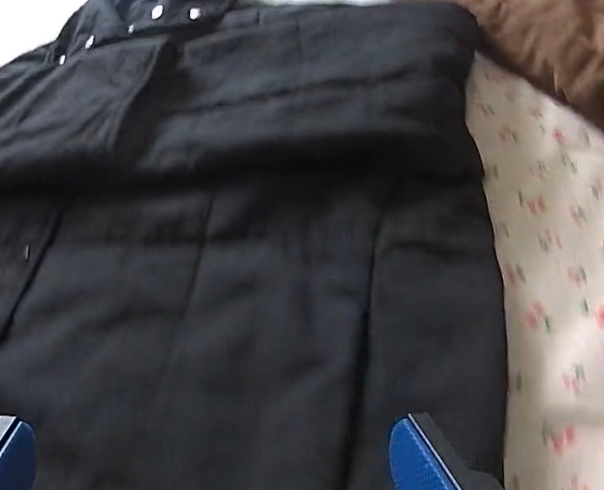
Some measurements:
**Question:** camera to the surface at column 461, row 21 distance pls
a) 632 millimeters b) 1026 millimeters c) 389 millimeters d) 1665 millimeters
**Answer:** c

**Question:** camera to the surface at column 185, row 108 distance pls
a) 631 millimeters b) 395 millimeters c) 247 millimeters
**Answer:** b

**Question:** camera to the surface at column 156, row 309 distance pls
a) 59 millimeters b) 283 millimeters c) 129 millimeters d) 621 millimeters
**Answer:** b

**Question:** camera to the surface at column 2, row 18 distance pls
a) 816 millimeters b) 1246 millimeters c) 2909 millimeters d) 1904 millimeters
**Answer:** a

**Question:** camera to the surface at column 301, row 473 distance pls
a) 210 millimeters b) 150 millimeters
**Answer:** a

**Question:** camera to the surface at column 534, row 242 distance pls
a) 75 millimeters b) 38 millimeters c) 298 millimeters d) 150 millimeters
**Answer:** c

